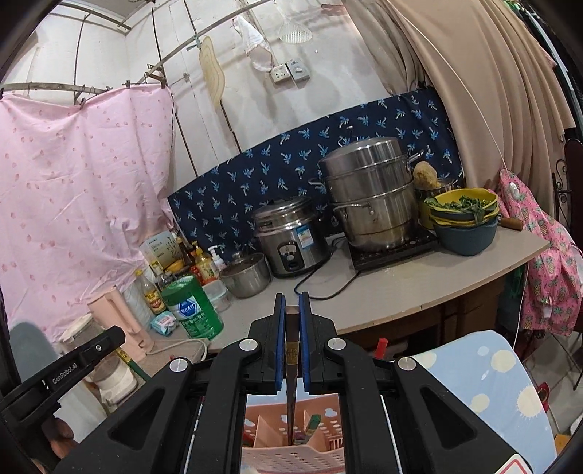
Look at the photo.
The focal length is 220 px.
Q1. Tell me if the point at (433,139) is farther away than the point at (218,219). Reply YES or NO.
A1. NO

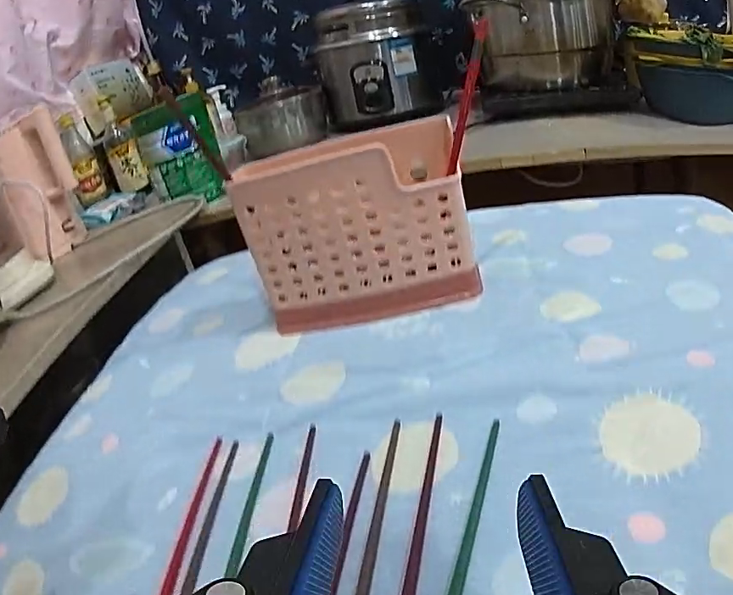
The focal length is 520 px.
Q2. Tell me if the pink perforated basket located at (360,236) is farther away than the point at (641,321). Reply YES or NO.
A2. YES

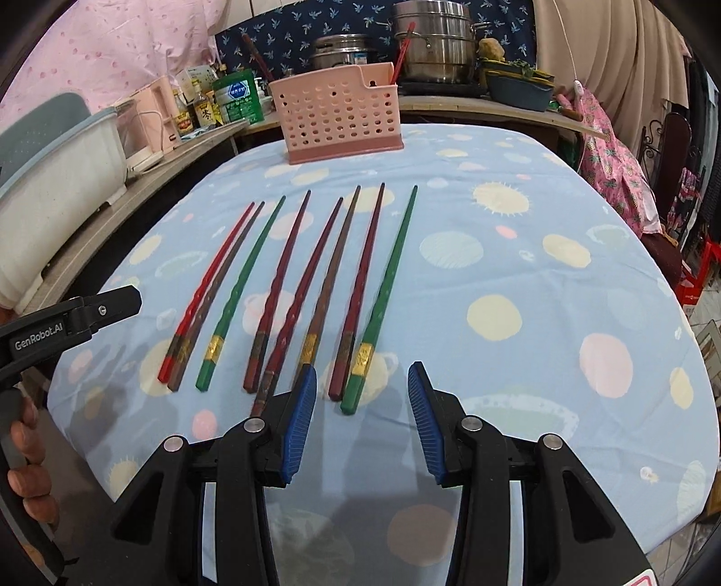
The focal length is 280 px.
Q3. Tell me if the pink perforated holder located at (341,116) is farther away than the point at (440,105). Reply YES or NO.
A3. NO

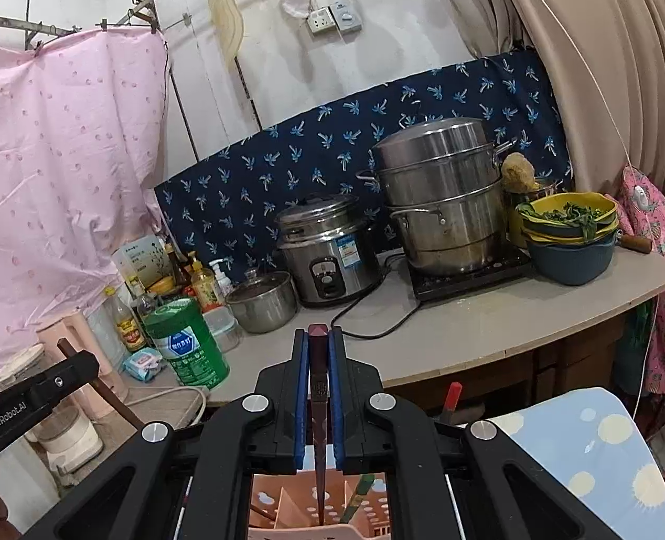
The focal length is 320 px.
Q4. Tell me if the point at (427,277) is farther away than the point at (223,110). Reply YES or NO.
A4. NO

